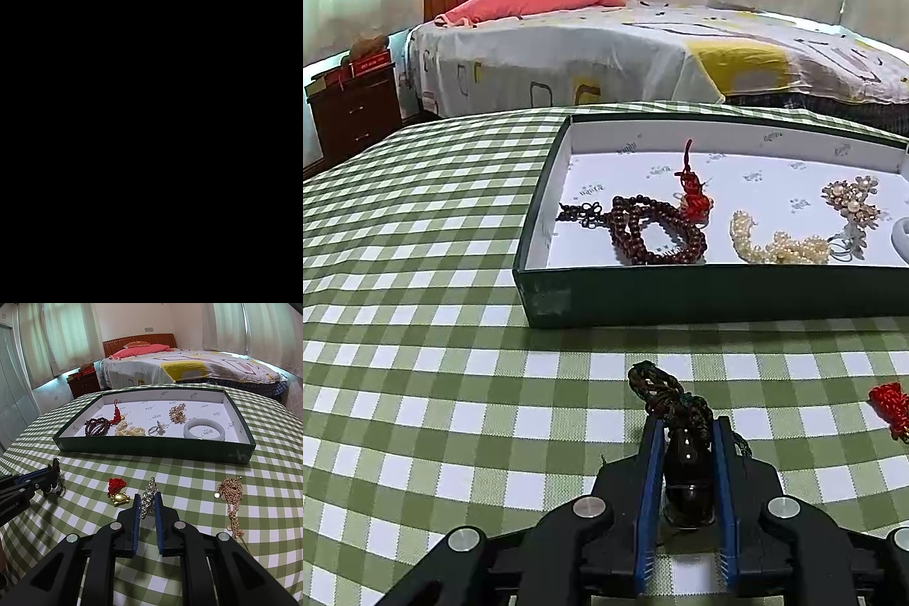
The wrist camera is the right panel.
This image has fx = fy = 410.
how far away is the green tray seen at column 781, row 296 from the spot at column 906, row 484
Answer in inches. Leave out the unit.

3.9

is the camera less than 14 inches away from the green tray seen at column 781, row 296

Yep

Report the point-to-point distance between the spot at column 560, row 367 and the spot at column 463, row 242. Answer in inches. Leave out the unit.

4.8

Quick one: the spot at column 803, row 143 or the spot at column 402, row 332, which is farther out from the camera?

spot at column 803, row 143

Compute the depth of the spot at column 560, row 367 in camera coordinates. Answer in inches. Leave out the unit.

6.8

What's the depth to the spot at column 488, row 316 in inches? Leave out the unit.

7.8

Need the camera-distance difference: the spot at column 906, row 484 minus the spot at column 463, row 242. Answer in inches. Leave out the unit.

-5.2

